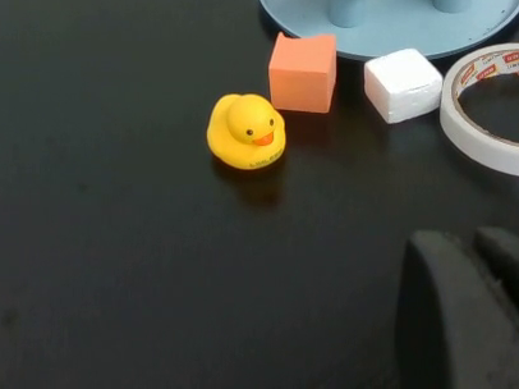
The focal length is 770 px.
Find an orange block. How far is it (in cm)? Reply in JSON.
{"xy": [303, 63], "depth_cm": 46.8}
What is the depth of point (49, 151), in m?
0.49
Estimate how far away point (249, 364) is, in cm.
37.0
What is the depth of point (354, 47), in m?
0.53
